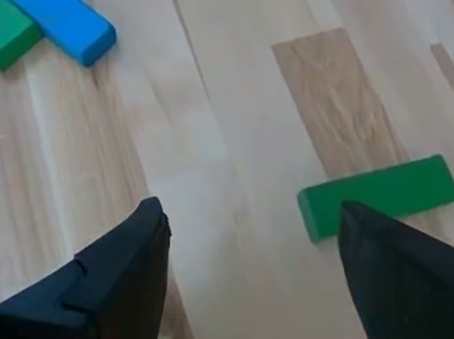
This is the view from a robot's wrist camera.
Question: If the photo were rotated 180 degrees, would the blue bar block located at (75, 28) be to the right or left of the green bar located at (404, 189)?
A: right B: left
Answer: A: right

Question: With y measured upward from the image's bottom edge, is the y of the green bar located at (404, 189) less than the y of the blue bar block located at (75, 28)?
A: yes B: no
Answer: A: yes

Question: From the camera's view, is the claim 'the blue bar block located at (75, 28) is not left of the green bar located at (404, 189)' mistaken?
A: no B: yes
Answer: B: yes

